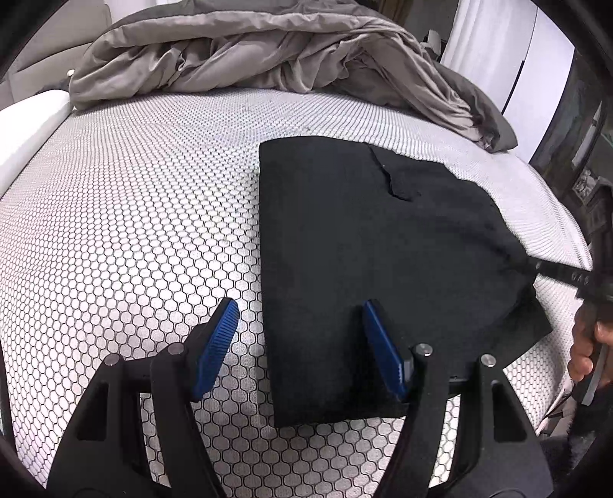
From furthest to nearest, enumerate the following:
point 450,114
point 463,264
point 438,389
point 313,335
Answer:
point 450,114 > point 463,264 > point 313,335 > point 438,389

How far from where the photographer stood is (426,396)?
0.059 metres

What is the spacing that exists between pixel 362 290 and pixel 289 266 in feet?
0.181

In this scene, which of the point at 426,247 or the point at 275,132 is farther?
the point at 275,132

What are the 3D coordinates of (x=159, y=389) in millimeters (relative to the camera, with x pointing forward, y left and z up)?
(53, 42, -42)

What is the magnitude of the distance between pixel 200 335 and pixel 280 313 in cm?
6.9

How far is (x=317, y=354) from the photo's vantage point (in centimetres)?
13.3

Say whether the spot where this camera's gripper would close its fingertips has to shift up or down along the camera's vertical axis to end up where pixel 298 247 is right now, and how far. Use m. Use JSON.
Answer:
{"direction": "up", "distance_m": 0.036}

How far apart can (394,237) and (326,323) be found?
0.344ft

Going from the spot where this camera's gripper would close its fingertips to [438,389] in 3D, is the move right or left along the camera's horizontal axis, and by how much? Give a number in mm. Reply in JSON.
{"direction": "right", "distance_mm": 47}

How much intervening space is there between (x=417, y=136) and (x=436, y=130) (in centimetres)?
17.4

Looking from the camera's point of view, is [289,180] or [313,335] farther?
[289,180]

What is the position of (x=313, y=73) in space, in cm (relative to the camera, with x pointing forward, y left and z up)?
(47.4, -3.2, 43.3)

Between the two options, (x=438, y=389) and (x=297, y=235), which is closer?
(x=438, y=389)

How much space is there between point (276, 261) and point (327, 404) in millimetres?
103

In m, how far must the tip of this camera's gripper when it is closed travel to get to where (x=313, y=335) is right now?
0.023

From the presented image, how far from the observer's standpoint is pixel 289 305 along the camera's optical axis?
0.152m

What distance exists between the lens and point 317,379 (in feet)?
0.405

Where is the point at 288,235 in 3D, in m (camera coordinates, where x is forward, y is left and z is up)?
(0.184, 0.009, 0.011)

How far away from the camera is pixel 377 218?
21.1 cm

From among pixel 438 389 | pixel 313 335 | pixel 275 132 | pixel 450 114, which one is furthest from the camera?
pixel 450 114

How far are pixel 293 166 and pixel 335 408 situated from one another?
21.0cm

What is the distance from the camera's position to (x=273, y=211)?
197 millimetres

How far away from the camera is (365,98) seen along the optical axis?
0.603 meters

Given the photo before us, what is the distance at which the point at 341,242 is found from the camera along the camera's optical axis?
187mm

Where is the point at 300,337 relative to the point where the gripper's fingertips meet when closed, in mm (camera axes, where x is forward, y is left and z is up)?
(8, -1, -19)

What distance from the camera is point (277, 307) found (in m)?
0.151
